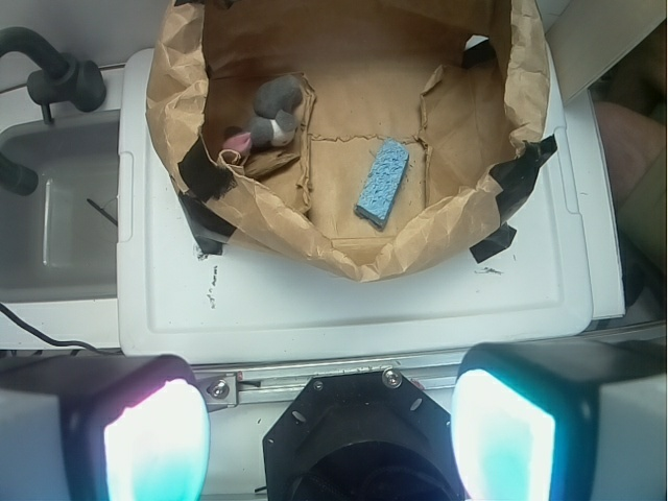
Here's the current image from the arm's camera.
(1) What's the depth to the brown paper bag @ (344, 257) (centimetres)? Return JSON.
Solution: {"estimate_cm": 16.8}
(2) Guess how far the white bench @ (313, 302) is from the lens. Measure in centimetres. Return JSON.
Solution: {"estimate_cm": 28.7}
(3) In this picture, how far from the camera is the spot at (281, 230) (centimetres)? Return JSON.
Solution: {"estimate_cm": 17.3}
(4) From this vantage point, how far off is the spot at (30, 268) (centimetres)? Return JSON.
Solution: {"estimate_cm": 32.0}
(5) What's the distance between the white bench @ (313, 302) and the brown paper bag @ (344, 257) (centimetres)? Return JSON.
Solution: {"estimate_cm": 12.6}
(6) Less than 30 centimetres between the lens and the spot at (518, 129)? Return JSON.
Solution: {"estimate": true}
